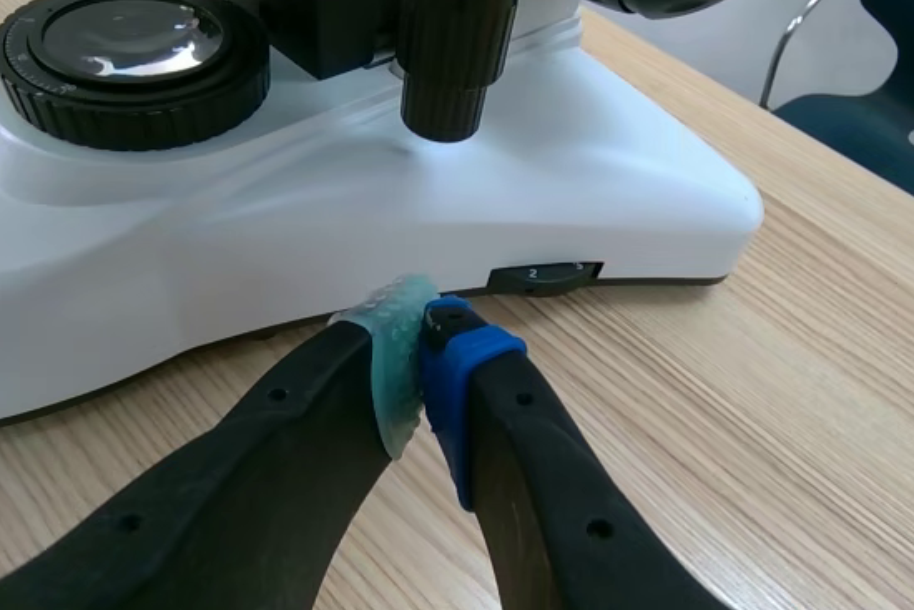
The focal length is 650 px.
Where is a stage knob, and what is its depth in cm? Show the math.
Location: (447, 47)
Edge pixels: (400, 17), (510, 32)
Size in the image = sqrt((510 - 400)^2 + (32 - 17)^2) = 111 px
Real size ≈ 2.5 cm
Depth = focal length * real size / size in the image = 650 * 2.5 / 111 = 14.6 cm
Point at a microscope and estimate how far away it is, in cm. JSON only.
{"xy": [638, 180], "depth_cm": 22.7}
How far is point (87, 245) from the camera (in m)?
0.152
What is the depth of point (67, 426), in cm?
18.6
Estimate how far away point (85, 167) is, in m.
0.152
